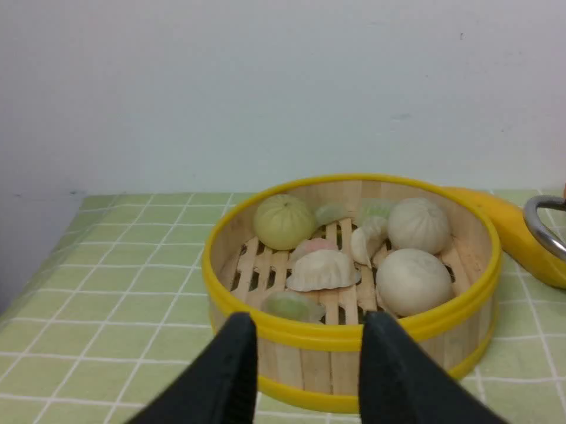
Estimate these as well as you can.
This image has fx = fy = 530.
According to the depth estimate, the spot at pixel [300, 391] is 12 in from the camera.
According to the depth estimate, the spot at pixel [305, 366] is 12 in from the camera.
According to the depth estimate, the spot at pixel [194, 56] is 21 in from the camera.
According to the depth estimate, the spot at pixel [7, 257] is 27 in from the camera.
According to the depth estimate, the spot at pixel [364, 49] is 21 in from the camera.
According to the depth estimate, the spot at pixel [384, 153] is 23 in from the camera.
